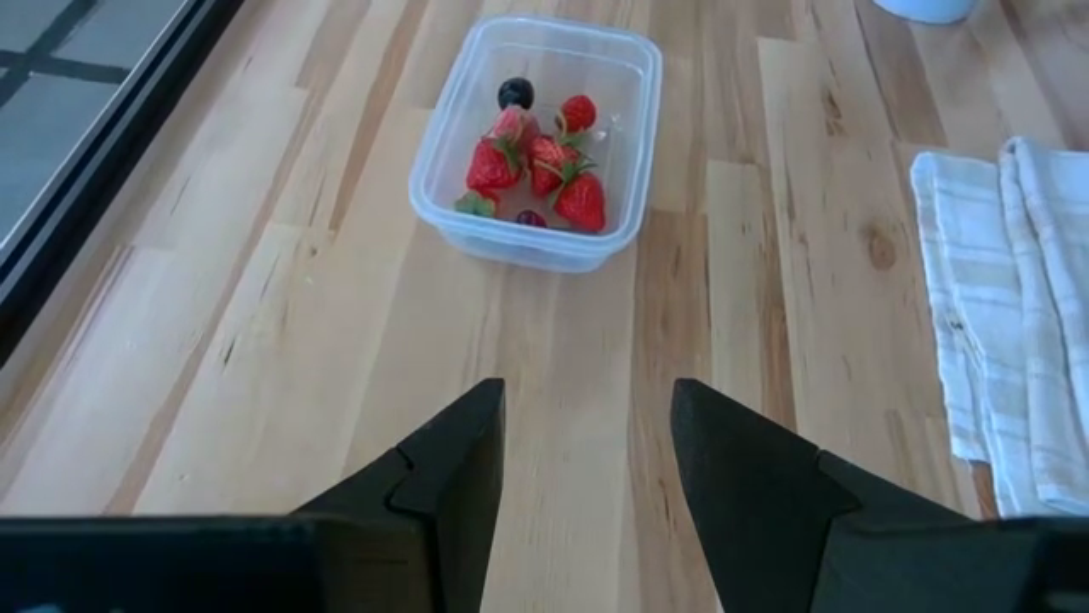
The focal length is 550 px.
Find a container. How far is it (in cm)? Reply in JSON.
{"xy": [581, 58], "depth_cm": 37.2}
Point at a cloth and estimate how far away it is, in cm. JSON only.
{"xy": [1004, 211], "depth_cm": 33.9}
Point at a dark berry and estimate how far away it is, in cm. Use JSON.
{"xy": [516, 91], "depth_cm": 35.4}
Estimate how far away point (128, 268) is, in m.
0.301
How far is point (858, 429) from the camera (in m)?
0.282
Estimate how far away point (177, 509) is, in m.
0.245
